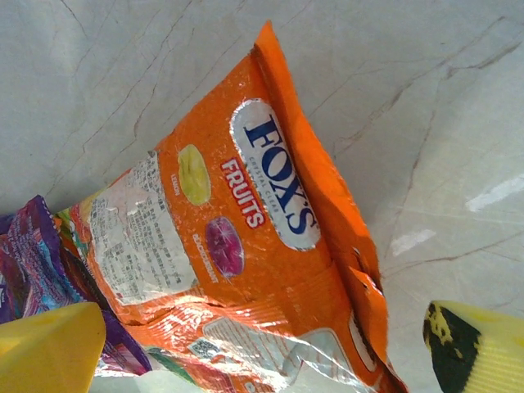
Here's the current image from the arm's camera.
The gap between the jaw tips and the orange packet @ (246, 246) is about 0.022 metres.
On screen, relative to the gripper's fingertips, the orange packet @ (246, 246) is higher.
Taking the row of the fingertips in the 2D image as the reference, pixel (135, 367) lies below it.
